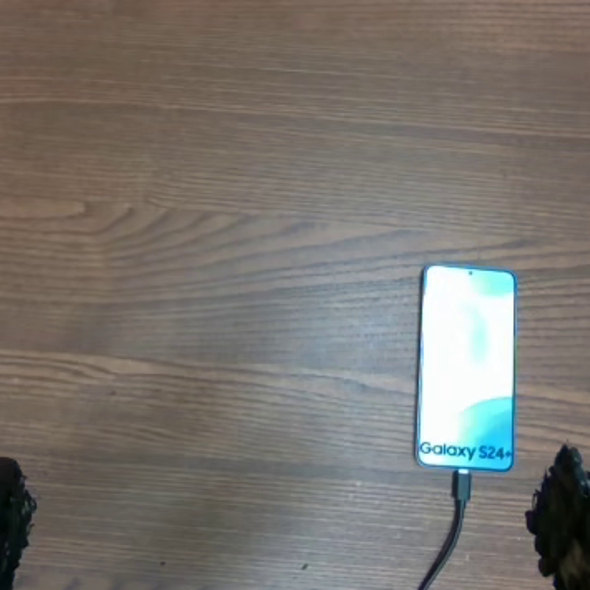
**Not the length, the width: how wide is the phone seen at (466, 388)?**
roughly 7.4 cm

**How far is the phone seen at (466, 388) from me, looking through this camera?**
roughly 42.0 cm

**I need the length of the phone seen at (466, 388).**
roughly 15.8 cm

